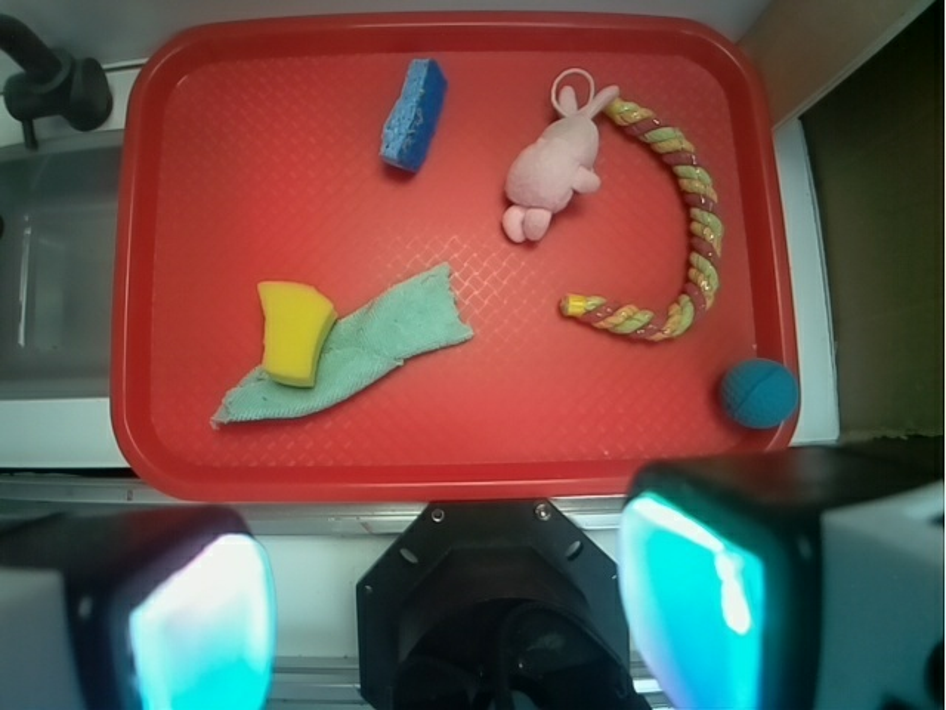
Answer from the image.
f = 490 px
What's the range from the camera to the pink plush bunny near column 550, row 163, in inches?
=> 10.4 in.
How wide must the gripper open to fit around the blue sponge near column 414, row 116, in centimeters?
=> 2.8 cm.
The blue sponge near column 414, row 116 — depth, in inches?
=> 11.1 in.
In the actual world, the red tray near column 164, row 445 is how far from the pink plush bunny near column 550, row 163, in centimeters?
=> 27.4 cm.
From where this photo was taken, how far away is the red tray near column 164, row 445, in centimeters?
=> 28.1 cm.
